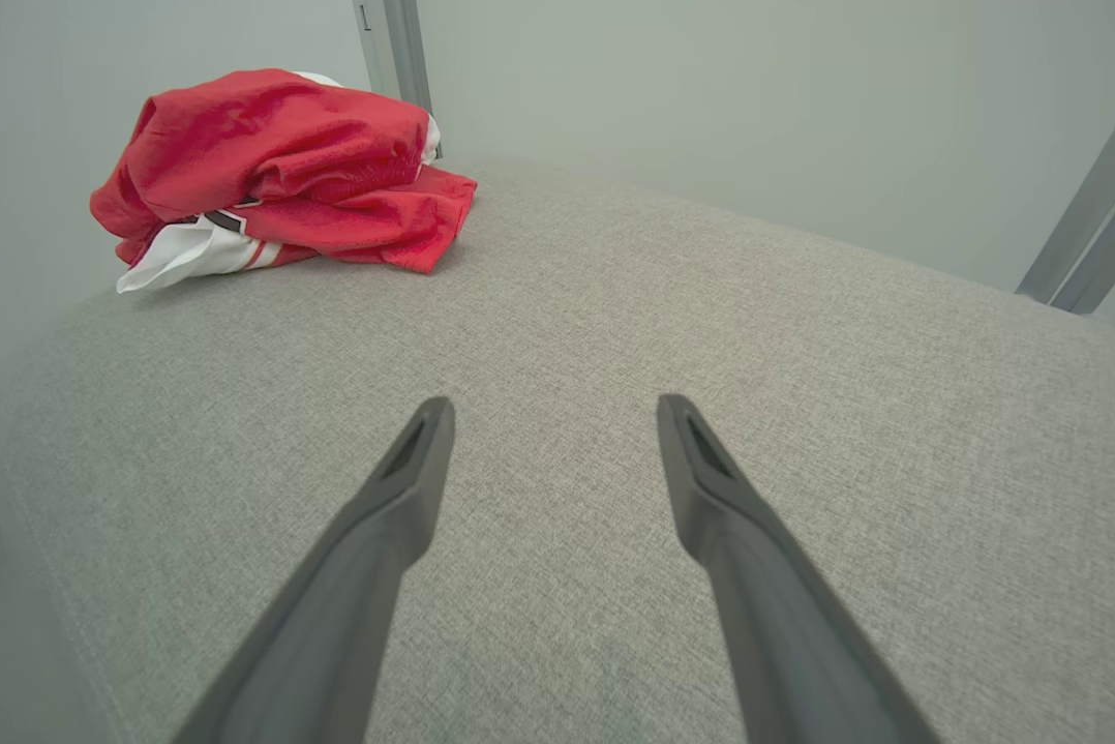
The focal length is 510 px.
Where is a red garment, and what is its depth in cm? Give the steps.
Pixel: (272, 137)
Edge pixels: (281, 262), (285, 71)
Span in the image = √((285 − 281)² + (262 − 71)²) = 191 px
True span ≈ 12.7 cm
Depth = focal length × true span ÷ span in the image = 510 × 12.7 ÷ 191 = 33.9 cm
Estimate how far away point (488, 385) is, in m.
0.257
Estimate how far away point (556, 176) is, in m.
0.487
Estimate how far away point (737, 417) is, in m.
0.231
